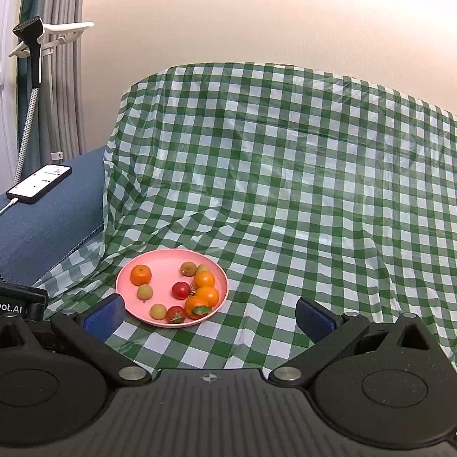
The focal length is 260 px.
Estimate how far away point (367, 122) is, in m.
0.619
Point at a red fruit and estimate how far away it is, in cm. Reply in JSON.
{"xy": [181, 289], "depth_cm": 43.6}
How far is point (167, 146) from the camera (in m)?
0.725
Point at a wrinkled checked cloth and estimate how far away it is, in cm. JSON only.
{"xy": [349, 194], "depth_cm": 64.9}
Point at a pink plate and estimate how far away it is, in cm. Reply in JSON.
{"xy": [165, 262], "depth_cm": 51.7}
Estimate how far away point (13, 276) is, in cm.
33.0
